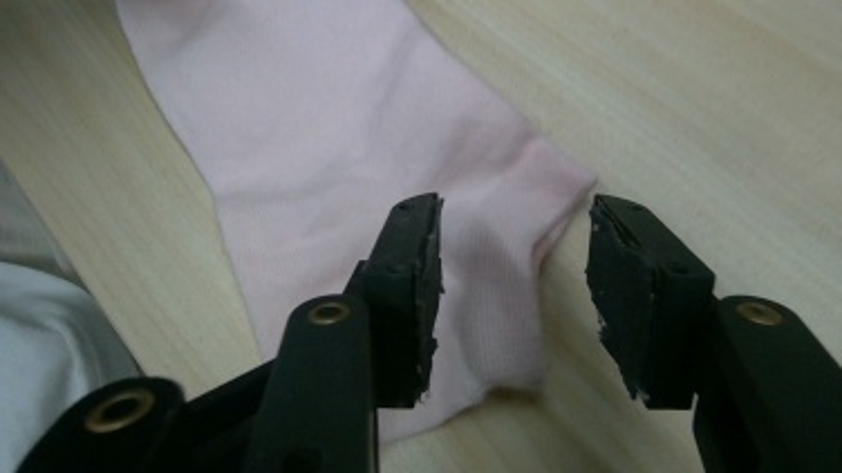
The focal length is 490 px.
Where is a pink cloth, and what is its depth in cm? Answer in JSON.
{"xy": [330, 117], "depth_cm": 14.4}
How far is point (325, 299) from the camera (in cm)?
7.1
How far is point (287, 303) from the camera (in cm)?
12.9
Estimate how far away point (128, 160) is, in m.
0.149
